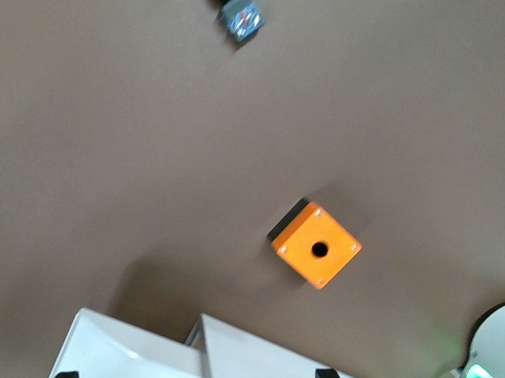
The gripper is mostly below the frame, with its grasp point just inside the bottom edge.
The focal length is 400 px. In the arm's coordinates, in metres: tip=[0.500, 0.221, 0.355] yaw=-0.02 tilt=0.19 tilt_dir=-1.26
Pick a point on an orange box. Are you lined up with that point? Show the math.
Orange box: at (309, 240)
Going straight down, the gripper lands at: (194, 197)
Offset right in the image ≈ 0.134 m
Offset up in the image ≈ -0.043 m
Image right, in the arm's axes = (cos(yaw), sin(yaw)) = (cos(-0.02), sin(-0.02)) = (1.000, -0.020)
Image up, in the arm's axes = (-sin(yaw), cos(yaw)) = (0.020, 1.000)
Move = offset right × image right + offset up × image up = 0.134 × (1.000, -0.020) + (-0.043) × (0.020, 1.000) = (0.133, -0.046) m
Target = tip + move = (0.500, 0.221) + (0.133, -0.046) = (0.633, 0.175) m
Length of the move = √(0.133² + (-0.046)²) = 0.141 m
Lined up (within 0.02 m)? 0.141 ≥ 0.02, so no
